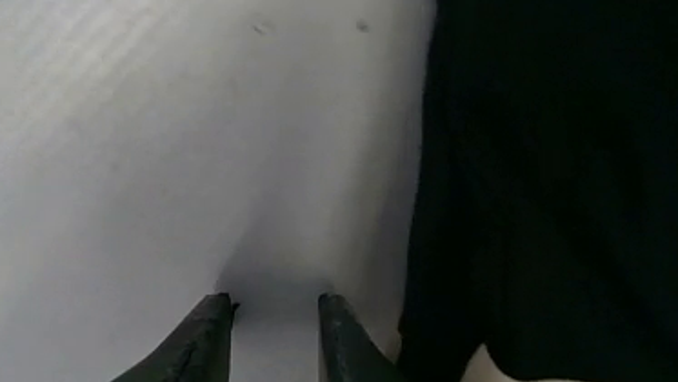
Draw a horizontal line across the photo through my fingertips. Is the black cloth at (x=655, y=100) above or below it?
above
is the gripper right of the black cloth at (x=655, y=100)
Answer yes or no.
no
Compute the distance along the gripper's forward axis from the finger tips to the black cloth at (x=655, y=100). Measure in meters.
0.017 meters
